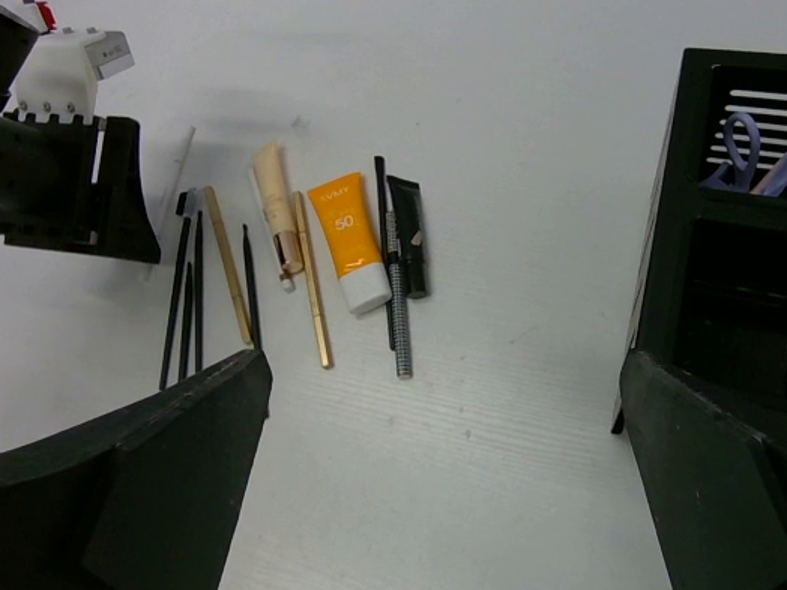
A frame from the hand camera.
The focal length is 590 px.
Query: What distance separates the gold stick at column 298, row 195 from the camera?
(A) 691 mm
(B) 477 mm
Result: (B)
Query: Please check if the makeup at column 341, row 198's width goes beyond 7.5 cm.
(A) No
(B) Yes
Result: (A)
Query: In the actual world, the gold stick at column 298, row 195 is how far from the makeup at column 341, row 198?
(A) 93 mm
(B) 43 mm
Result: (B)
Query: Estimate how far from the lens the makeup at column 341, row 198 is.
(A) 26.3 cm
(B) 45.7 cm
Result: (B)
